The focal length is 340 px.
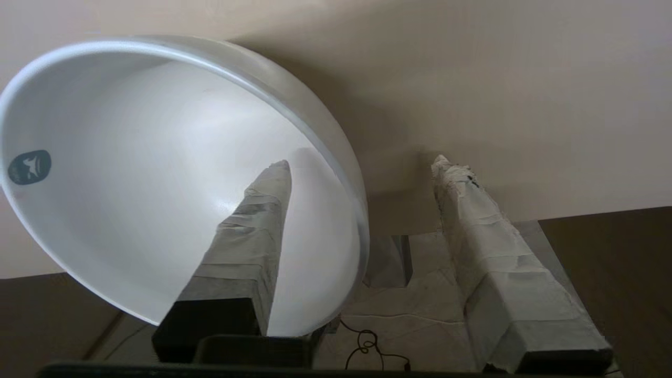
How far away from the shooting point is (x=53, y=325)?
3.573ft
